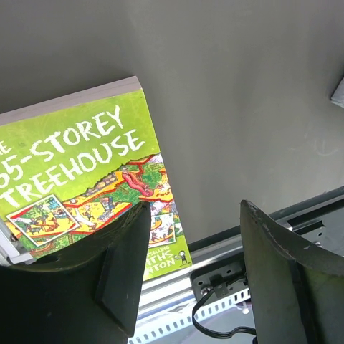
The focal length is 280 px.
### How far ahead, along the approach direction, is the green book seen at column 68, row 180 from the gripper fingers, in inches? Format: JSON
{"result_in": 1.9}

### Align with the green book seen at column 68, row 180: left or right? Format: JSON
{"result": "left"}

